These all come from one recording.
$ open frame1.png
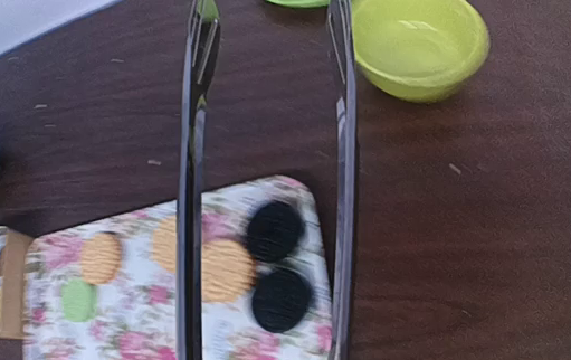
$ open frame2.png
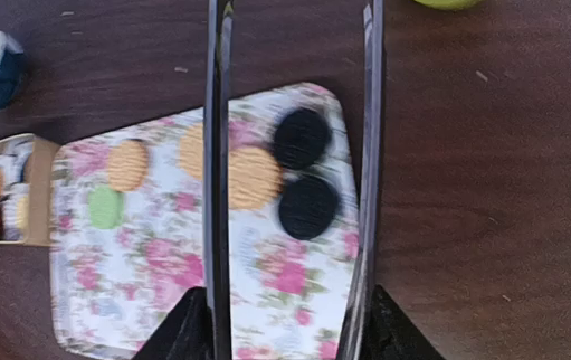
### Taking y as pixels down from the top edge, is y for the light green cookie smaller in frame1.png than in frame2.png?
no

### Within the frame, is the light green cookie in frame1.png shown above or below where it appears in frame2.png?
below

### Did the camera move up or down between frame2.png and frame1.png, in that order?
up

